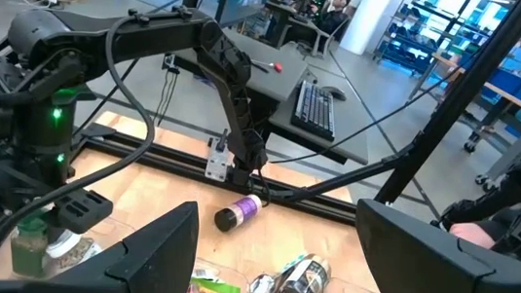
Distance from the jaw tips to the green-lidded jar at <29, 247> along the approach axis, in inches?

Approx. 9.4in.

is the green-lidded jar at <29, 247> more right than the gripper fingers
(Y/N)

N.

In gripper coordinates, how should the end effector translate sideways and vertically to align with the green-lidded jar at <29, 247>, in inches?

Left: 11.4in; down: 7.6in.

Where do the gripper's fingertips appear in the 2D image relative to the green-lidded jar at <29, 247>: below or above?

Above.

